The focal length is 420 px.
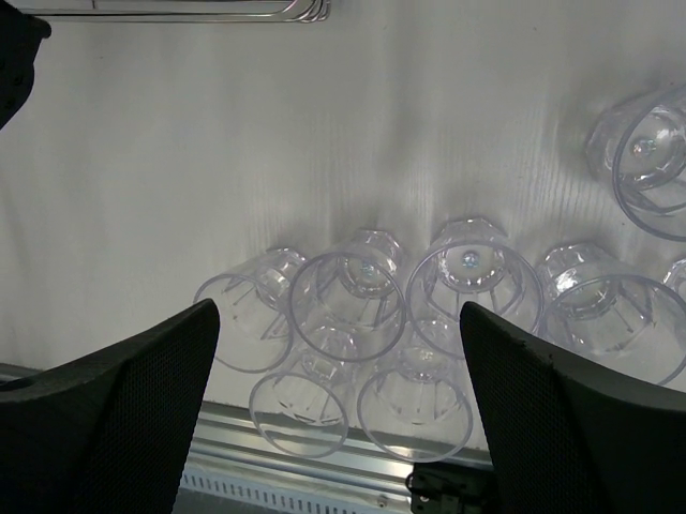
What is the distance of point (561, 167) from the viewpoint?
304mm

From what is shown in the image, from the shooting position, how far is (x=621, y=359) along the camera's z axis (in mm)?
338

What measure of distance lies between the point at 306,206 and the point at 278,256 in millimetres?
56

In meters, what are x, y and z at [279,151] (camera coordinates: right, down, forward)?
(-0.055, -0.089, 0.353)

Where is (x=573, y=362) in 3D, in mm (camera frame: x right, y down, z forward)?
(51, 23, 92)

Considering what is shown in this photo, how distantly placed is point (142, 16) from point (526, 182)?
338 millimetres

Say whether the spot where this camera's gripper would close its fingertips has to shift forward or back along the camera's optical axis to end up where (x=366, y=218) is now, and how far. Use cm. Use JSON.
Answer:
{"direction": "forward", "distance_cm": 20.5}

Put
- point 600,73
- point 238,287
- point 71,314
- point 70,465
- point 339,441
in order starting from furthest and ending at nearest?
point 71,314 → point 339,441 → point 238,287 → point 600,73 → point 70,465

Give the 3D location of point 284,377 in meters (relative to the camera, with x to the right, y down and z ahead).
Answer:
(-0.062, 0.125, 0.433)

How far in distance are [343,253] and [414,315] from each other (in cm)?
8.3

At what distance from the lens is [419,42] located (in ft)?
0.983

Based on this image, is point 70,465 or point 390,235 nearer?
point 70,465

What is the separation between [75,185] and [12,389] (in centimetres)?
41.8

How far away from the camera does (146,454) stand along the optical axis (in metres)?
0.095

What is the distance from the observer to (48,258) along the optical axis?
0.461 m

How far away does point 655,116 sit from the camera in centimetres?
27.9

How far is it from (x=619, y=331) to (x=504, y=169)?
0.160 m

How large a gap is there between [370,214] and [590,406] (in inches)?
11.36

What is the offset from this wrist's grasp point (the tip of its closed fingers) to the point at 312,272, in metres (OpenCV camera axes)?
(-0.026, -0.004, 0.234)

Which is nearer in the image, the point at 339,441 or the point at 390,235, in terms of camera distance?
the point at 390,235

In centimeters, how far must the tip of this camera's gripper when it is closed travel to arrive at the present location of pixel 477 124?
22.1

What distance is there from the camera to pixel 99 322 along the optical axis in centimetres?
47.5

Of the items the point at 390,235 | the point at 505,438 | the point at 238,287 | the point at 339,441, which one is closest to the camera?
the point at 505,438

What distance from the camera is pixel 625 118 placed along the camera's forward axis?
0.284 metres

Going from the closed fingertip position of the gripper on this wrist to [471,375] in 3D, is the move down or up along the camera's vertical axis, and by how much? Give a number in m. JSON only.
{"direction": "down", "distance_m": 0.021}

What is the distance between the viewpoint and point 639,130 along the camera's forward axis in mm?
284

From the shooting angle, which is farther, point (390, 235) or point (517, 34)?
point (390, 235)
